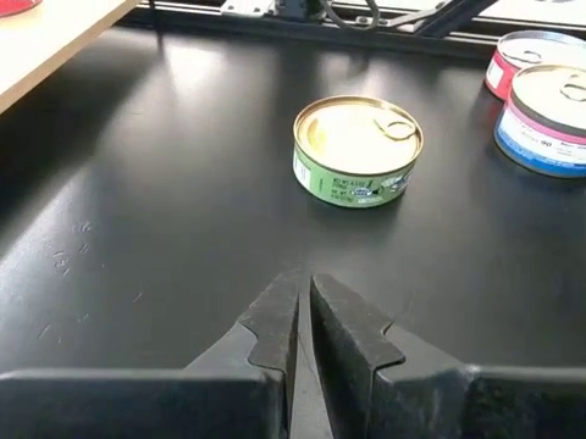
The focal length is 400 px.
Tell me the distance from the viewpoint to the point at <541, 157>.
A: 48cm
B: 28cm
C: 138cm
D: 81cm
=> B
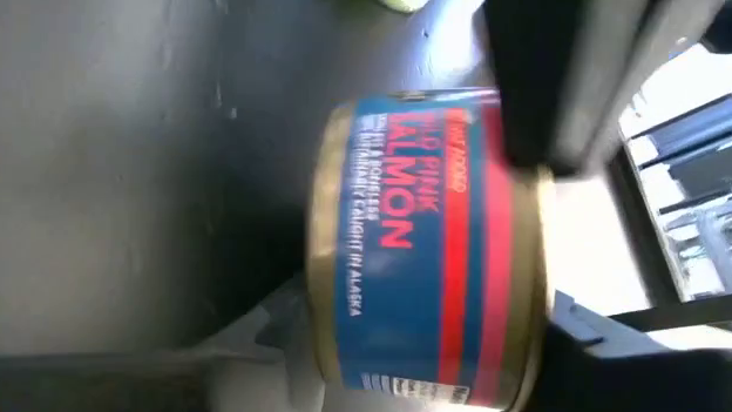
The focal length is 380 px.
Tell me the distance from the viewpoint to the point at <379, 34>.
A: 22cm
B: 11cm
=> A
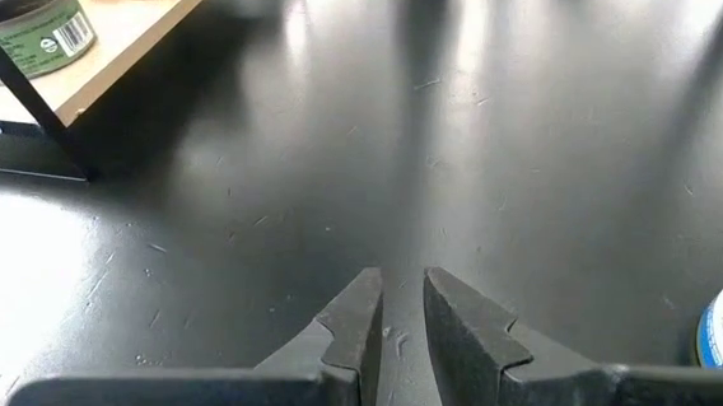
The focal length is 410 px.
Tell me the distance from the viewpoint to the point at <1, 110>.
A: 46cm
B: 23cm
=> B
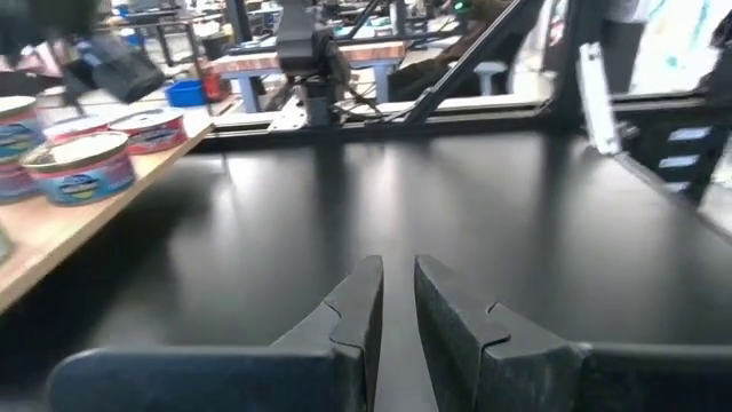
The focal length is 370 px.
Tell me the distance from the viewpoint to the point at <410, 160>.
A: 73cm
B: 47cm
C: 177cm
D: 114cm
=> B
